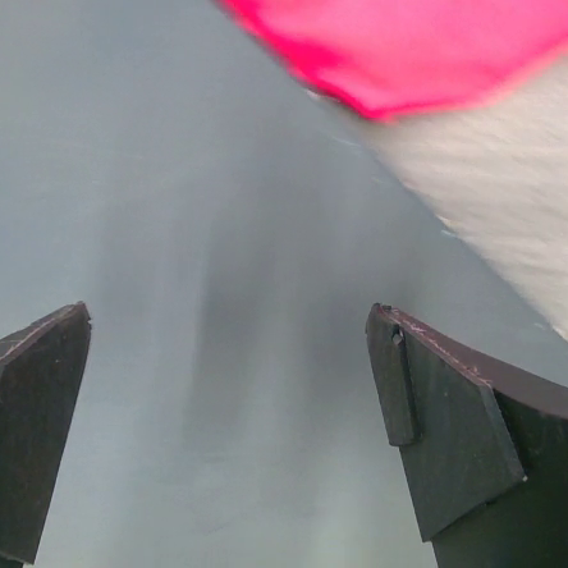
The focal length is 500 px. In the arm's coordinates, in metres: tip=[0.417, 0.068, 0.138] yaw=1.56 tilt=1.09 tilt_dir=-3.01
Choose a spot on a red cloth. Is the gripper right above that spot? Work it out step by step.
Red cloth: pixel (395, 33)
Going straight down, the gripper lands at: (275, 334)
Error right in the picture ~ 0.060 m
Error up in the picture ~ 0.153 m
Picture right, in the arm's axes = (cos(yaw), sin(yaw)) = (cos(1.56), sin(1.56)) = (0.011, 1.000)
Picture up, in the arm's axes = (-sin(yaw), cos(yaw)) = (-1.000, 0.011)
Move = error right * picture right + error up * picture up = 0.060 * (0.011, 1.000) + 0.153 * (-1.000, 0.011) = (-0.152, 0.062) m
New position = tip + move = (0.417, 0.068) + (-0.152, 0.062) = (0.265, 0.130) m
Length of the move = sqrt((-0.152)**2 + 0.062**2) = 0.164 m
Lined up (within 0.02 m)? 0.164 >= 0.02, so no
